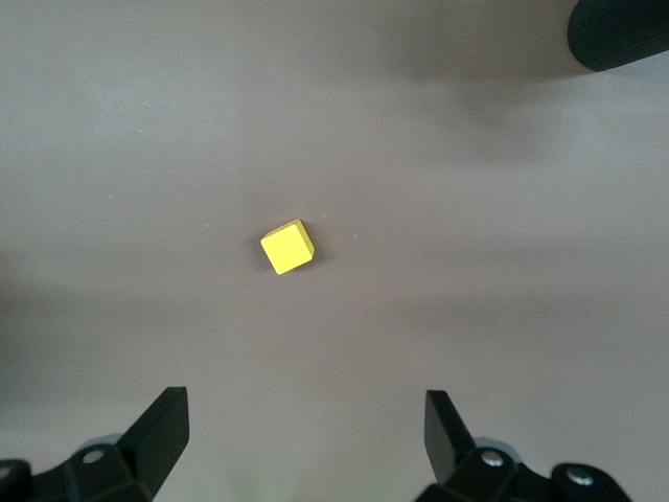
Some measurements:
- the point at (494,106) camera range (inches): 20
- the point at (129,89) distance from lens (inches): 20
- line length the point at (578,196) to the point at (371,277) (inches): 12
